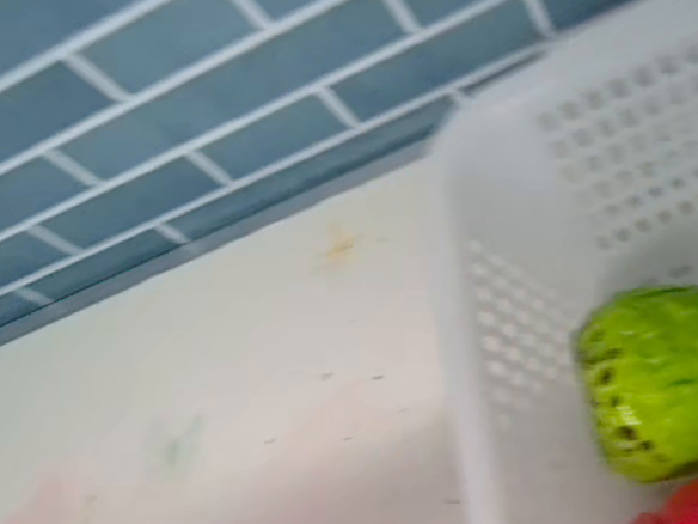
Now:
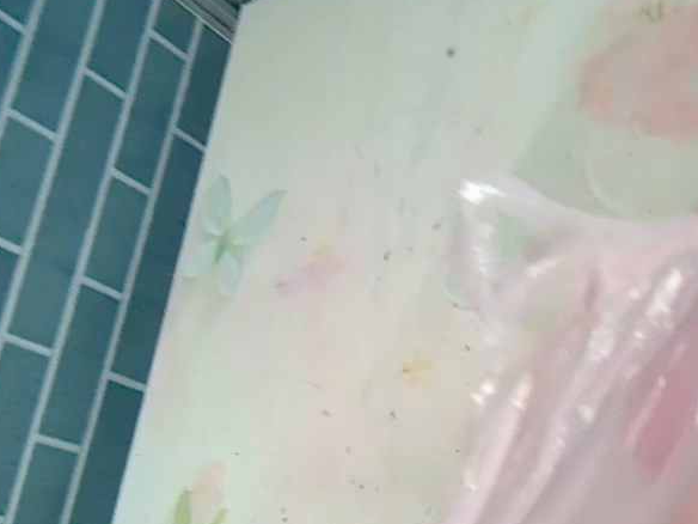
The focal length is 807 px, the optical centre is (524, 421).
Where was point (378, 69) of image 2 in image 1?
out of view
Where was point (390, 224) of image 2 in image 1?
out of view
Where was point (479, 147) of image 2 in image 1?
out of view
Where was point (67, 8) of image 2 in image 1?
out of view
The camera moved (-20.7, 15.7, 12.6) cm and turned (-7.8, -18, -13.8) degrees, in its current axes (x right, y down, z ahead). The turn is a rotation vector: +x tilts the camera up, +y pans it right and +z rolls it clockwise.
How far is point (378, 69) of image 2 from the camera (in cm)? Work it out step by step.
In image 1: out of view, so can't triangulate
Depth by eye ≈ 58.6 cm
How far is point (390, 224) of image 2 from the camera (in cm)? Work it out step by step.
In image 1: out of view, so can't triangulate
Depth by eye ≈ 53.3 cm
